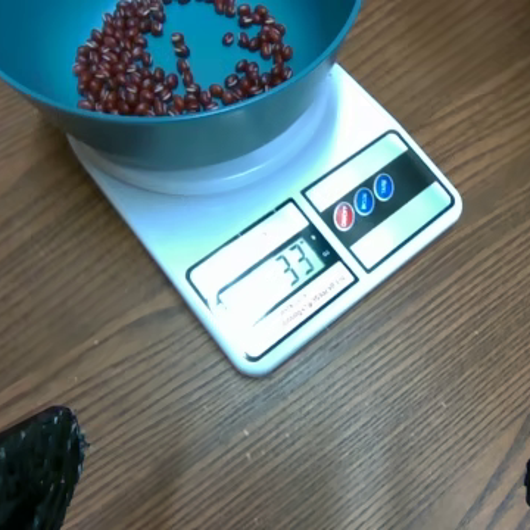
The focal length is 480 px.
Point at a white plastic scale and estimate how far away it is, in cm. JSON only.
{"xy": [273, 251], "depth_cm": 24.0}
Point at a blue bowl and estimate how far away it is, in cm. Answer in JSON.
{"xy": [24, 34], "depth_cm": 21.4}
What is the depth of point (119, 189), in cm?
24.4
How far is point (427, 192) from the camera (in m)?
0.261
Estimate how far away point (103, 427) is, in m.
0.224
